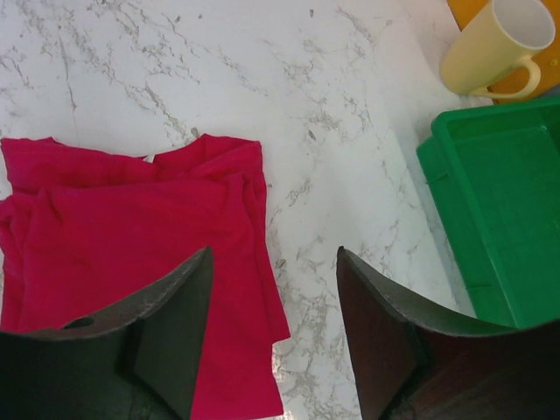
- Could you check if the green tray @ <500, 220> is closer to the camera than 7 inches? Yes or no?
- no
- Report the point-to-point distance between the crimson t-shirt @ <131, 235> and point <549, 206>.
- 19.7 inches
- Say how far the pale yellow mug @ <494, 48> is from the green tray @ <500, 220>.
- 7.8 inches
- Compute the depth of the pale yellow mug @ <494, 48> in camera coordinates.
- 14.7 inches
- Give me the depth of point <475, 72>.
- 16.1 inches
- How far away from the viewer does the crimson t-shirt @ <131, 235> sit?
- 11.4 inches
- How far into the scene is point <549, 206>, counting from the camera?
- 17.3 inches
- how far away is point <267, 24> from the camera in this shot
- 16.4 inches
